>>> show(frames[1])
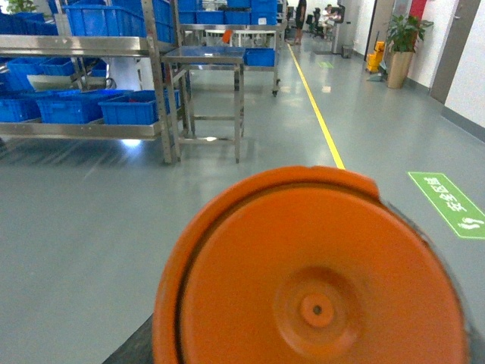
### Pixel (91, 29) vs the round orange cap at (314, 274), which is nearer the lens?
round orange cap at (314, 274)

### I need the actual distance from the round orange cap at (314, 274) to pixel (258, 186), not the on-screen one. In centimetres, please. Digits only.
2.6

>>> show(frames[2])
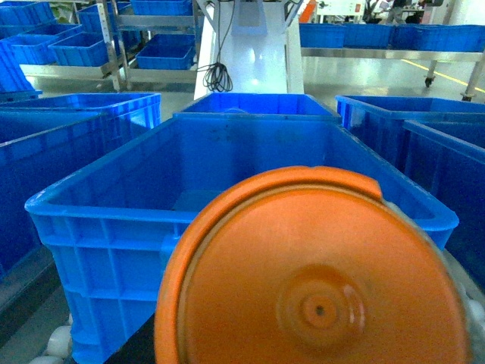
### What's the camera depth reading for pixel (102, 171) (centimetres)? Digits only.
31.1

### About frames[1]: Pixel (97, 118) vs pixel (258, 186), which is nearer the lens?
pixel (258, 186)

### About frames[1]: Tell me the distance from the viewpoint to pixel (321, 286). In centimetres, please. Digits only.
7.5

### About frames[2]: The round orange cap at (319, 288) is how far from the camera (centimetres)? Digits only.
8.6

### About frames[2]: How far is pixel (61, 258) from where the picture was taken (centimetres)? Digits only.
23.9

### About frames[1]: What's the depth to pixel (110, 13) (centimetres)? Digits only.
173.9

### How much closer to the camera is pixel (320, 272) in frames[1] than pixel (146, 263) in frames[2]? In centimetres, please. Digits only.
15.6

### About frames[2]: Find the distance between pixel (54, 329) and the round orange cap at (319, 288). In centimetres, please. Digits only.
36.3

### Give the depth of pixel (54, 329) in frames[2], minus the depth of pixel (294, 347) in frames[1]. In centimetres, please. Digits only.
26.4

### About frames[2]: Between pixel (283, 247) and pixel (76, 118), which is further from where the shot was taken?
pixel (76, 118)

